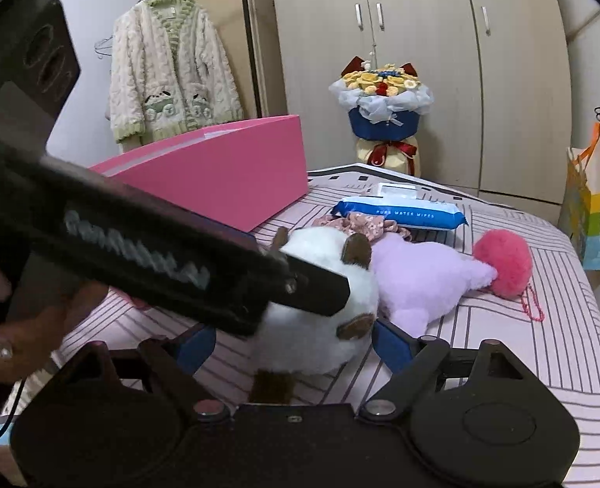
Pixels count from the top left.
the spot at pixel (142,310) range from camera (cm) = 22
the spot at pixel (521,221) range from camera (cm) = 30
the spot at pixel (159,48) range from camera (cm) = 83
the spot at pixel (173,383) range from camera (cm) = 6
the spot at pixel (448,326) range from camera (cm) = 17
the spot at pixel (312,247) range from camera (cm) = 14
